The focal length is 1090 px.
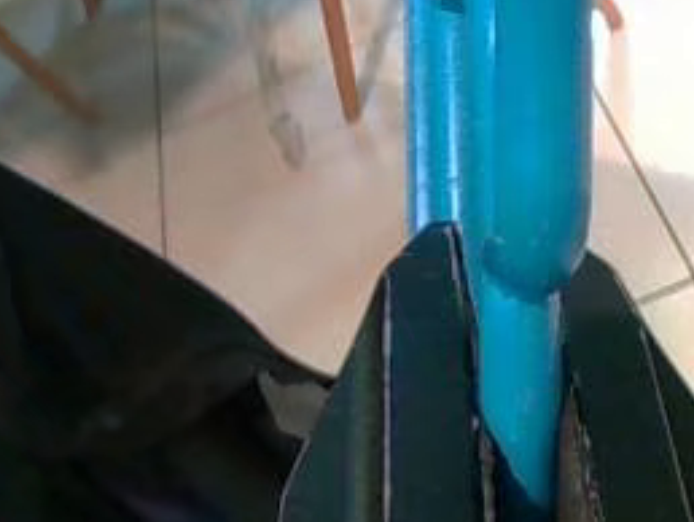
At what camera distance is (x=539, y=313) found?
77 mm

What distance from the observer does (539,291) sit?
0.247ft

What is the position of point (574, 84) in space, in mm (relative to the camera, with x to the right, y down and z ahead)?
(15, -12, 70)

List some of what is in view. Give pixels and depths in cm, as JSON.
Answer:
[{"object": "blue bar", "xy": [517, 22], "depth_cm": 6.7}]

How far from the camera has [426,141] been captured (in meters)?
0.114

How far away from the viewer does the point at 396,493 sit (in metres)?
0.072

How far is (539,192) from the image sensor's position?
71mm

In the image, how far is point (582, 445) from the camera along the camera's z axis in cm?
7.5

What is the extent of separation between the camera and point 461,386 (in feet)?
0.256

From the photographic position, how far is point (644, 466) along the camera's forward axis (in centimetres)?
7.4
